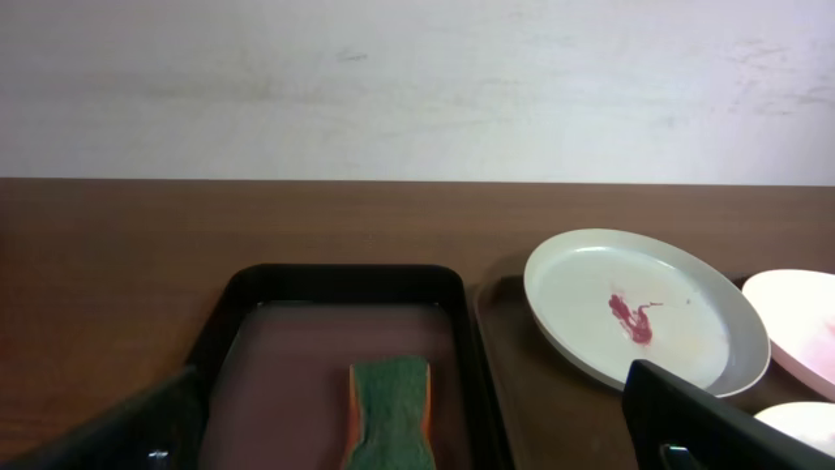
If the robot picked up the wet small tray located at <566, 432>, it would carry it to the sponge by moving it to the left in the frame.
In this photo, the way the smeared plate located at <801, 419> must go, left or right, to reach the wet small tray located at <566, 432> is left.
